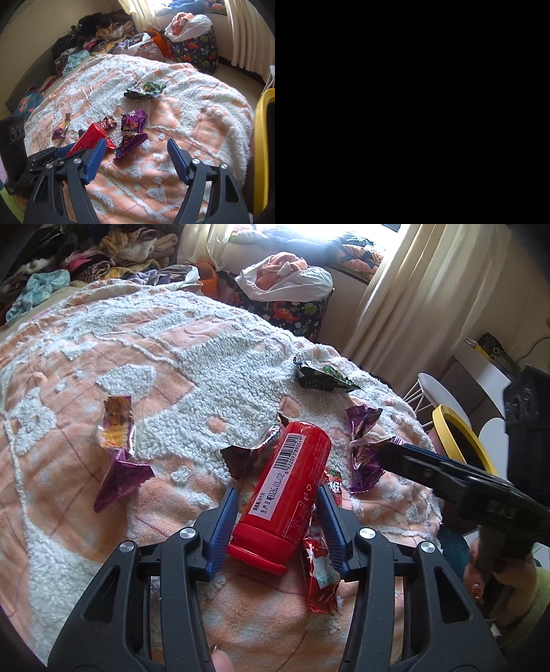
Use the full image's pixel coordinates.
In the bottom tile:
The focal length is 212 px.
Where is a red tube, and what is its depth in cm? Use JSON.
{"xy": [286, 489], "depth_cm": 10.6}
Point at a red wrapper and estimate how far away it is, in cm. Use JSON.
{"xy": [320, 575], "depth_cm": 9.0}
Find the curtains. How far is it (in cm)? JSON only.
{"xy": [406, 293], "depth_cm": 77.5}
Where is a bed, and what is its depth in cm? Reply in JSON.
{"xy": [103, 369], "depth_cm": 13.8}
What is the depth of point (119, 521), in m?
0.083
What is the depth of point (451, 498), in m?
0.074
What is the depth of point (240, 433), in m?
0.152
